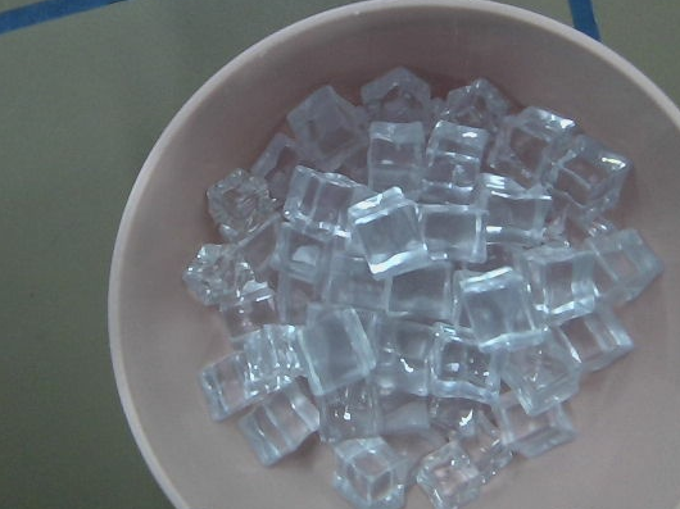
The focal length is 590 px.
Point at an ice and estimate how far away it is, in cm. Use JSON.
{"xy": [284, 419], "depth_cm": 23.6}
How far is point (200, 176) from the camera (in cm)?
22.3
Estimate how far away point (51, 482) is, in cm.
30.0
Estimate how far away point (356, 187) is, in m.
0.227
